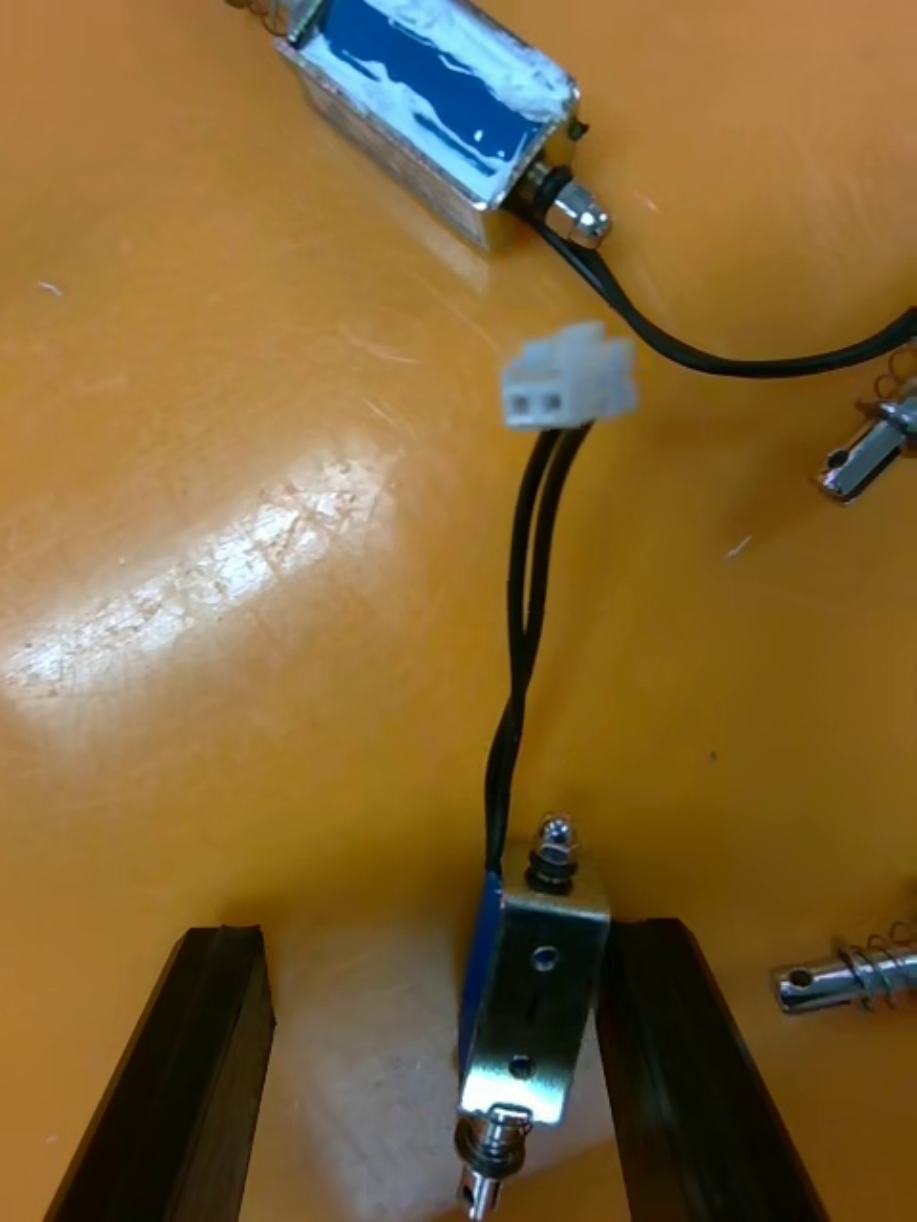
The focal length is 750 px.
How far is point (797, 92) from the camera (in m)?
0.09
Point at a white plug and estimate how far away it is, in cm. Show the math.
Position in the image: (574, 375)
Edge pixels: (500, 380), (628, 372)
Size in the image = sqrt((628 - 500)^2 + (380 - 372)^2) = 128 px
True size ≈ 1.6 cm
Distance = focal length * true size / size in the image = 750 * 1.6 / 128 = 9.4 cm
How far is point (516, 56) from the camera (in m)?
0.08
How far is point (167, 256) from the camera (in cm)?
9.5
